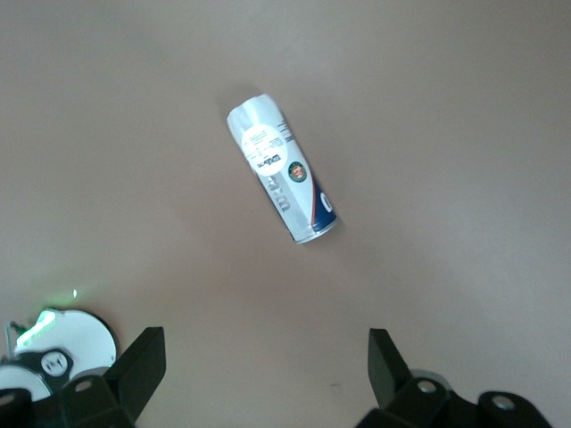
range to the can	46.8cm
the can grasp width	7.1cm
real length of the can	21.0cm
